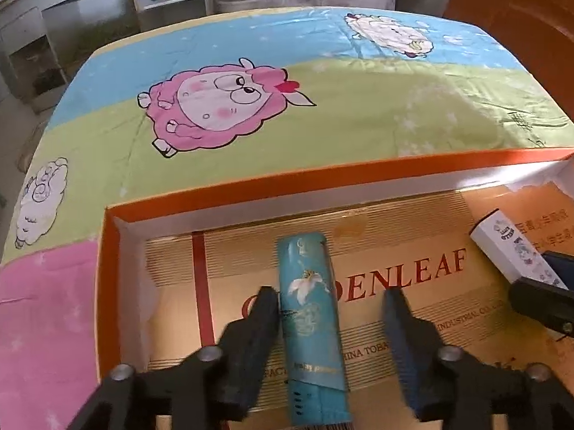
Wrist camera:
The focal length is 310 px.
<question>How wide should I open the fingers to get around the glossy teal tube? I need it in m.</question>
<answer>0.022</answer>
<question>What distance separates the worktop cloth from the camera? I need it in m.</question>
<answer>0.209</answer>
